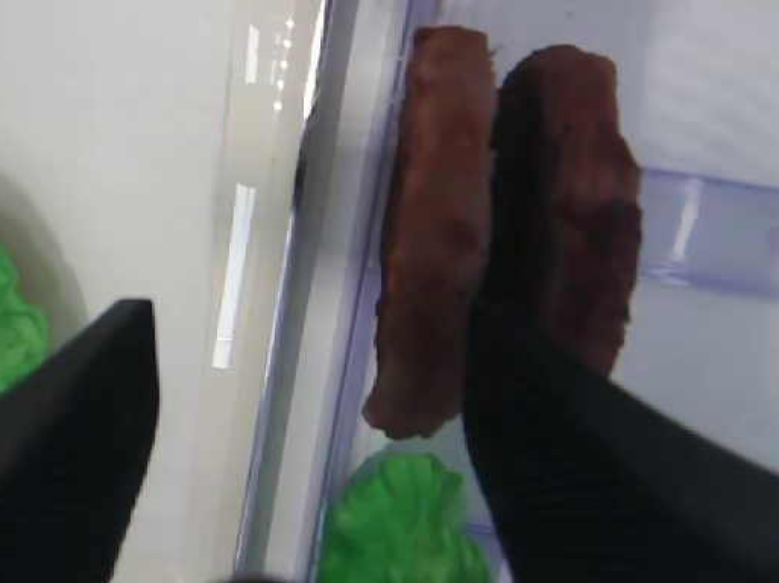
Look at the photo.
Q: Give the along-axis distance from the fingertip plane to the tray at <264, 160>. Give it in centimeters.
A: 10.3 cm
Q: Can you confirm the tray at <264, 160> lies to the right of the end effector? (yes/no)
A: No
